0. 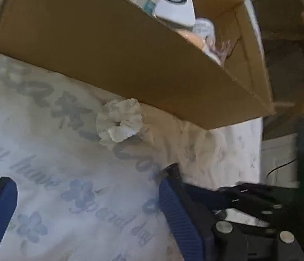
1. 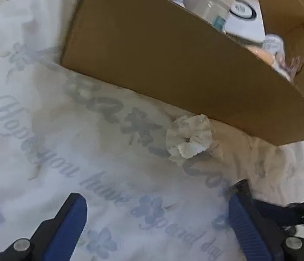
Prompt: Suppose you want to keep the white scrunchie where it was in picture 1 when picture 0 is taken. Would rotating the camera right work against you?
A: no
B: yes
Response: B: yes

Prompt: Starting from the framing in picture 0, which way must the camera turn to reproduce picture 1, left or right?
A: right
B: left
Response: B: left

